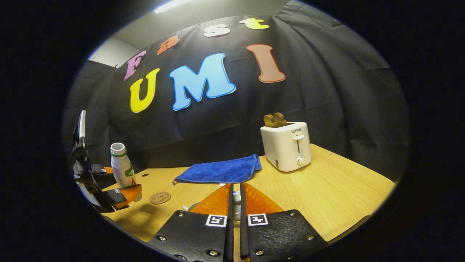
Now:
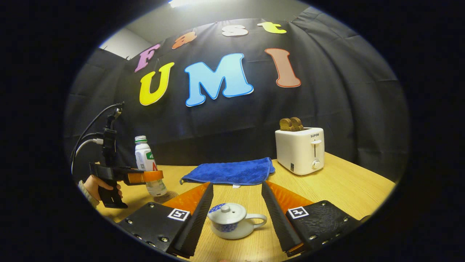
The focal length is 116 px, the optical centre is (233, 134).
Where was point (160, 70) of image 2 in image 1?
[146, 76]
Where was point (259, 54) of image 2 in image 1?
[241, 52]
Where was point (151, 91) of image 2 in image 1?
[140, 99]
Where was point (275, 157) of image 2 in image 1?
[263, 153]
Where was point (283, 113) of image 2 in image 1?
[269, 109]
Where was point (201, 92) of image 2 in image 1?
[186, 96]
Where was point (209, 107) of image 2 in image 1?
[194, 110]
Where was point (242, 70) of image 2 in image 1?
[223, 70]
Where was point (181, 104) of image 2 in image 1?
[169, 109]
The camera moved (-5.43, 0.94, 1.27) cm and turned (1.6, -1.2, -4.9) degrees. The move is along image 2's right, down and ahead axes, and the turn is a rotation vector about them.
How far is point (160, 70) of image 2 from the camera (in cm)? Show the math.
Same point in image 1: (146, 76)
Lens distortion: too large to triangulate
Estimated depth ≈ 59.2 cm
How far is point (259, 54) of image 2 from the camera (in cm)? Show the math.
Same point in image 1: (241, 52)
Lens distortion: too large to triangulate
Estimated depth ≈ 54.1 cm
